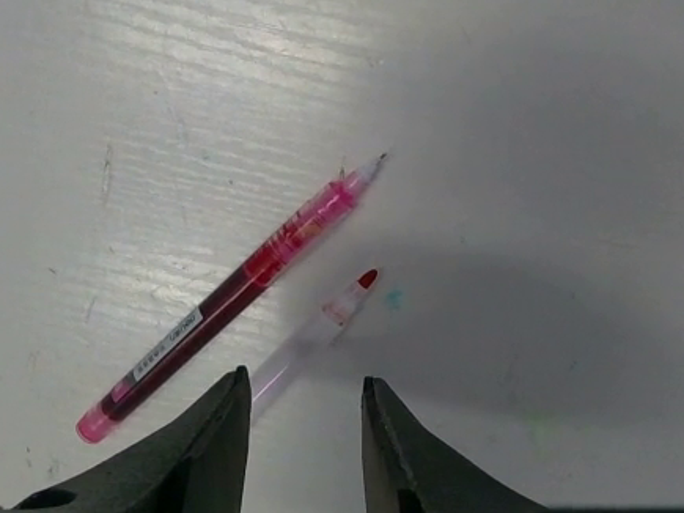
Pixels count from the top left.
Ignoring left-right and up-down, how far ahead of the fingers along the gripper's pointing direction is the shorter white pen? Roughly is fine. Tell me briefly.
I'd say 0.02 m.
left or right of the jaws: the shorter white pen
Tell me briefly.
Easy: left.
